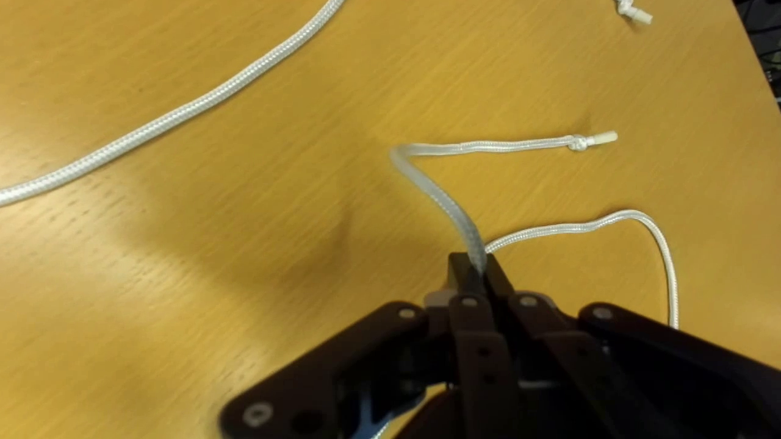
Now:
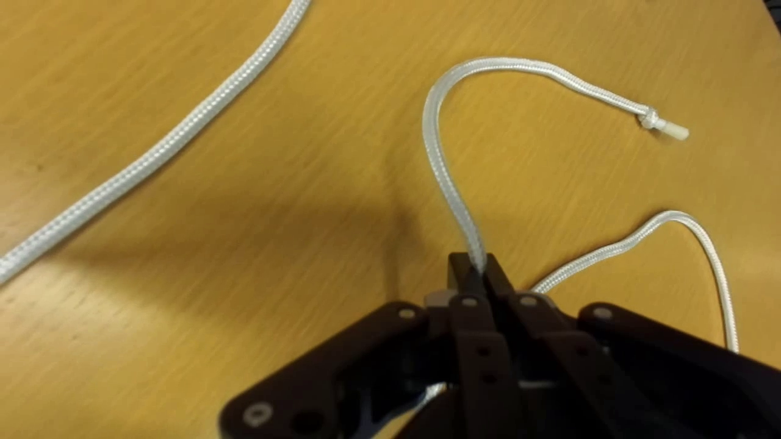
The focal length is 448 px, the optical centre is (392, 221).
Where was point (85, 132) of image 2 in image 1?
[172, 71]
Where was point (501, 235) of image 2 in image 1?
[473, 201]
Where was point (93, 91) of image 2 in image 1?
[181, 44]
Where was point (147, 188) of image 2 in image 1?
[208, 117]
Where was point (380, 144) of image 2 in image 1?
[383, 114]
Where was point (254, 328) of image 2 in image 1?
[268, 232]
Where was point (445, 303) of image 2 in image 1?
on the gripper
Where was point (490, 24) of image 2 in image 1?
[488, 34]
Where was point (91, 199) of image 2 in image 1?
[170, 117]
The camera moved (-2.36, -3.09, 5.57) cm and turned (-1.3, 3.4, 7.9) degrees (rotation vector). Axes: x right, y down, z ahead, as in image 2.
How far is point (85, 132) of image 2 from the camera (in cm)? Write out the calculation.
Match in image 1: (172, 71)
Lens distortion: small
With the camera's turn undone = (172, 71) rotated by (1.3, -3.4, -7.9) degrees = (116, 89)
Disparity in y = 89 - 132 = -43 px
Pixels from centre = 89 - 221 = -132 px
Depth = (focal length · move down - pixels from centre · move ahead) / disparity = (448 · (-3.09) - (-132) · 5.57) / (-43) = (-1384.32 - (-735.24)) / (-43) = -649.08 / (-43) = 15.1 cm
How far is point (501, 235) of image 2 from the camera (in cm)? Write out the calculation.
Match in image 1: (473, 201)
Lens distortion: small
With the camera's turn undone = (473, 201) rotated by (1.3, -3.4, -7.9) degrees = (442, 182)
Disparity in x = 442 - 501 = -59 px
Pixels from centre = 442 - 392 = 50 px
Depth = (focal length · move right - pixels from centre · move ahead) / disparity = (448 · (-2.36) - 50 · 5.57) / (-59) = (-1057.28 - 278.5) / (-59) = -1335.78 / (-59) = 22.6 cm
